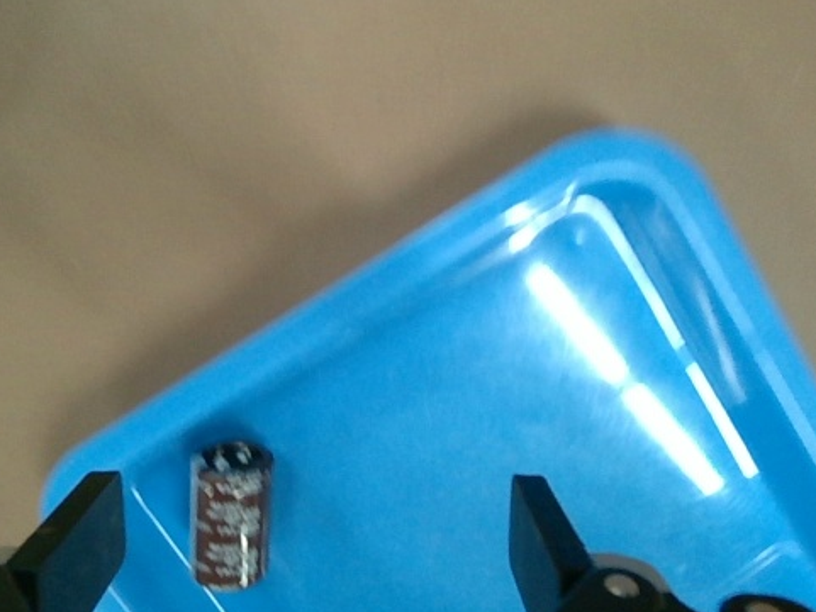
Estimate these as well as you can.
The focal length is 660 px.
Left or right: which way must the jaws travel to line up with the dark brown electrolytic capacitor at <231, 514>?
left
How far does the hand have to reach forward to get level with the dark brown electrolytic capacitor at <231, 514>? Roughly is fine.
6 cm
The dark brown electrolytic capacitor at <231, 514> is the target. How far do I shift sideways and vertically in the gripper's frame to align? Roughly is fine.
3 cm left; 3 cm down
